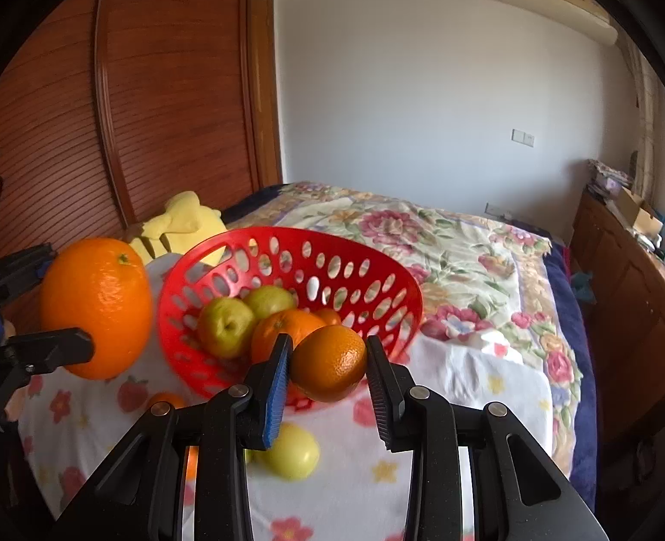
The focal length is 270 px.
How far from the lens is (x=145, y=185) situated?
2.387 ft

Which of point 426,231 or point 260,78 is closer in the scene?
point 426,231

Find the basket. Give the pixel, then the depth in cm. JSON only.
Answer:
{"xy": [390, 285], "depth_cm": 26.6}

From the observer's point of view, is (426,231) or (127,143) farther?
(426,231)

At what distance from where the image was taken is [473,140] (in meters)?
1.500

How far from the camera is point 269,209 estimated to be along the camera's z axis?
114.8 cm

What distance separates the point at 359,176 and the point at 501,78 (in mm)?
1394

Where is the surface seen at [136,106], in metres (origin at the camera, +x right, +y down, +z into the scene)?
(-0.650, -0.552, 0.570)

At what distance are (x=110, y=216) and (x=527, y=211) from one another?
2419 millimetres

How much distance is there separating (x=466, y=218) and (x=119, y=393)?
1336 mm

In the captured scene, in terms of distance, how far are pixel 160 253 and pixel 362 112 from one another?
5.733 ft

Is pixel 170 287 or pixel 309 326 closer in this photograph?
pixel 309 326

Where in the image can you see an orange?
(283, 328)

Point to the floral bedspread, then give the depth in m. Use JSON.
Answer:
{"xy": [442, 242], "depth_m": 0.998}

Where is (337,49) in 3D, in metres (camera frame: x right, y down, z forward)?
(0.048, -1.657, 1.478)

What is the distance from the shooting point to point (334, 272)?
33.0cm

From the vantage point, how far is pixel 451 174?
1.722 meters

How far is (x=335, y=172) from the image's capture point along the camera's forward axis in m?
2.142

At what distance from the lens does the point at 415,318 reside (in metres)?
0.195

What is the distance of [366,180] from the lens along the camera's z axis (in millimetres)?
2059
